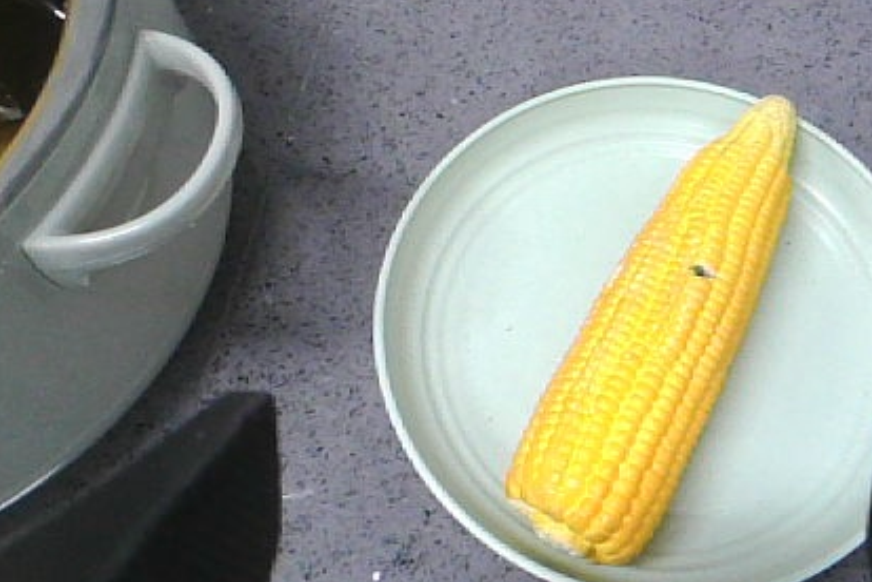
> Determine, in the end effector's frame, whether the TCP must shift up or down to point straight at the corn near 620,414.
To aim directly at the corn near 620,414, the end effector must shift, in its own frame, down.
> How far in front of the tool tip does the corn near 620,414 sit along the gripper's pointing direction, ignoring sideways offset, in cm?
In the gripper's forward direction, the gap from the tips to the corn near 620,414 measures 17.2 cm.
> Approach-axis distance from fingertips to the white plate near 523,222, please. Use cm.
The axial distance from the jaws to the white plate near 523,222 is 26.5 cm.
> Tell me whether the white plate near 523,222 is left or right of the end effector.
To grasp the white plate near 523,222, the jaws have to slide left.
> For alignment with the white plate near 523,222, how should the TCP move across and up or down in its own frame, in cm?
The alignment correction needed for the white plate near 523,222 in the end effector's frame is 2.1 cm left and 7.5 cm down.
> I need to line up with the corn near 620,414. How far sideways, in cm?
The horizontal offset in the image from the tool tip to the corn near 620,414 is 1.2 cm right.
